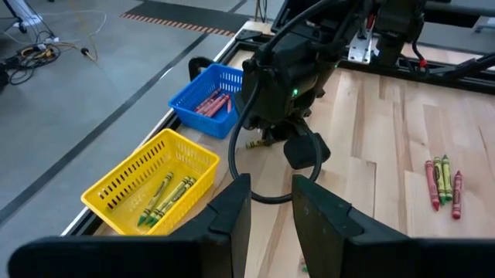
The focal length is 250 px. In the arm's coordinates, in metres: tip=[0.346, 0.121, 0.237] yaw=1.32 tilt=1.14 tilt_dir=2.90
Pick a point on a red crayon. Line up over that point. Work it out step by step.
Red crayon: at (428, 165)
Spot straight below the gripper: below the image
Gap right in the image ~ 0.281 m
Gap up in the image ~ 0.199 m
Image right, in the arm's axes = (cos(yaw), sin(yaw)) = (cos(1.32), sin(1.32)) = (0.248, 0.969)
Image up, in the arm's axes = (-sin(yaw), cos(yaw)) = (-0.969, 0.248)
Move = gap right * image right + gap up * image up = 0.281 * (0.248, 0.969) + 0.199 * (-0.969, 0.248) = (-0.123, 0.322) m
Target = tip + move = (0.346, 0.121) + (-0.123, 0.322) = (0.223, 0.443) m
Distance to move = sqrt((-0.123)**2 + 0.322**2) = 0.345 m
Lined up to begin with (within 0.02 m)? 0.345 >= 0.02, so no
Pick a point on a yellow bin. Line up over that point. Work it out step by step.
Yellow bin: at (117, 198)
Spot straight below the gripper: below the image
Gap right in the image ~ -0.203 m
Gap up in the image ~ 0.131 m
Image right, in the arm's axes = (cos(yaw), sin(yaw)) = (cos(1.32), sin(1.32)) = (0.248, 0.969)
Image up, in the arm's axes = (-sin(yaw), cos(yaw)) = (-0.969, 0.248)
Move = gap right * image right + gap up * image up = -0.203 * (0.248, 0.969) + 0.131 * (-0.969, 0.248) = (-0.177, -0.164) m
Target = tip + move = (0.346, 0.121) + (-0.177, -0.164) = (0.169, -0.043) m
Distance to move = sqrt((-0.177)**2 + (-0.164)**2) = 0.241 m
Lined up to begin with (within 0.02 m)? 0.241 >= 0.02, so no
